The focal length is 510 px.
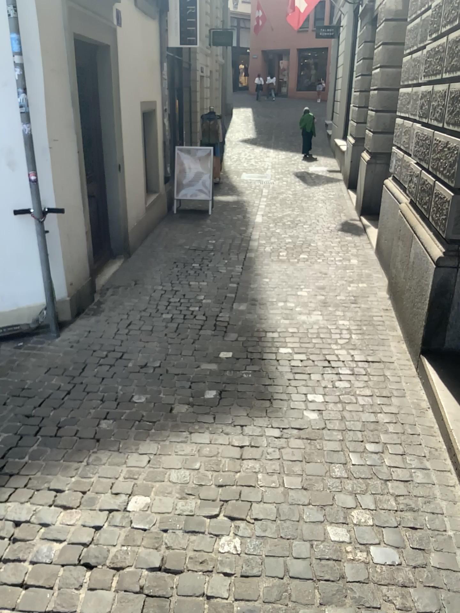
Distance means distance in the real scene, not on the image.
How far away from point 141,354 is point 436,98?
2842mm

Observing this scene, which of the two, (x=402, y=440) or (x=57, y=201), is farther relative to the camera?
(x=57, y=201)

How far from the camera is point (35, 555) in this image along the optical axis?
1946 millimetres

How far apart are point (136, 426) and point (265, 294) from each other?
2.44m

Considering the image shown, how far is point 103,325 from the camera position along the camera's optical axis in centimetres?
420

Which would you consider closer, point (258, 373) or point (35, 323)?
point (258, 373)

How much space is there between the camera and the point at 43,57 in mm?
3498

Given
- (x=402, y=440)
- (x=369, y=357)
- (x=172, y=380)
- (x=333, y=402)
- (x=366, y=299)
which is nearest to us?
(x=402, y=440)

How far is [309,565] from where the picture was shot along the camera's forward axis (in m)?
1.93

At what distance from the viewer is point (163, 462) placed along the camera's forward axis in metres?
2.52

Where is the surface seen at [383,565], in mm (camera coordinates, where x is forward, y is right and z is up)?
(1942, 584, -1004)

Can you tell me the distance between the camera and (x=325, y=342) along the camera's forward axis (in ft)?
13.1

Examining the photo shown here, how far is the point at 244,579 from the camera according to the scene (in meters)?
1.86

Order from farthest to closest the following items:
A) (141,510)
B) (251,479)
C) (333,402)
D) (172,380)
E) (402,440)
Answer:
(172,380)
(333,402)
(402,440)
(251,479)
(141,510)

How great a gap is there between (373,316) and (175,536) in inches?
119

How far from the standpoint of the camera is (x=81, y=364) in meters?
3.54

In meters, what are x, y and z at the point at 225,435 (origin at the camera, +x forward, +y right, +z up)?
(2.76, -0.02, -0.73)

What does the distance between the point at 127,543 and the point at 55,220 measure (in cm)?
253

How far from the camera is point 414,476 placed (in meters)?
2.46

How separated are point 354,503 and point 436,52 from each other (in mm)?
3203

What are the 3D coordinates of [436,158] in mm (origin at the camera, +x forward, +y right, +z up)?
(3734, 1505, 1031)

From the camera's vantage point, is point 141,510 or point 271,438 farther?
point 271,438

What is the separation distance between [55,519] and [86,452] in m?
0.47
